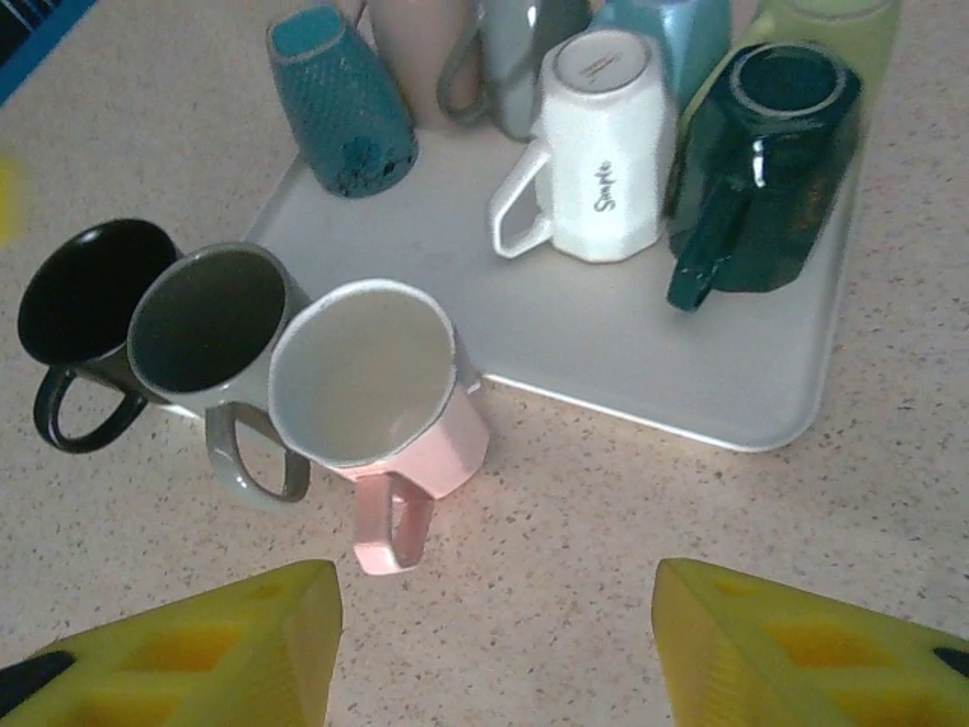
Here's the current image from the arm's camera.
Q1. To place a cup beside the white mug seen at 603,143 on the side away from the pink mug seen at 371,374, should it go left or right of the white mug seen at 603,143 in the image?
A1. right

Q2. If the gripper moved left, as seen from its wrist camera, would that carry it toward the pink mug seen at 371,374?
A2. yes

